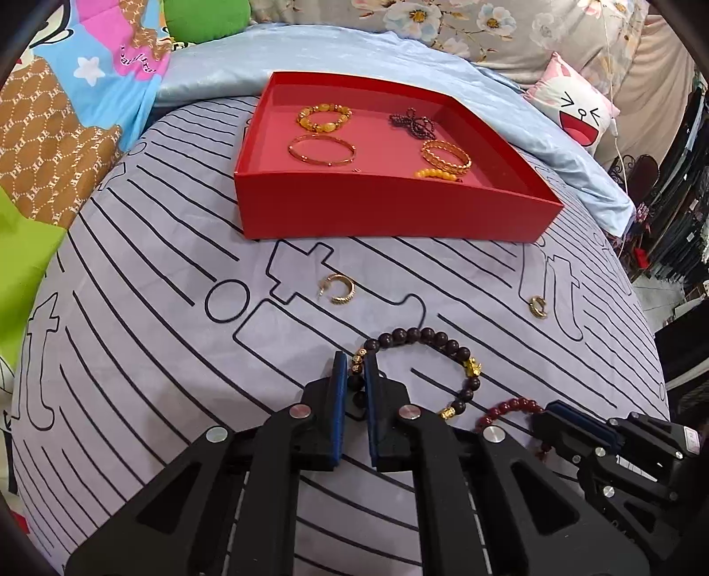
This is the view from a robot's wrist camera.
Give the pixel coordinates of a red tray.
(390, 213)

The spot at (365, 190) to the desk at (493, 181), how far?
I don't see a desk.

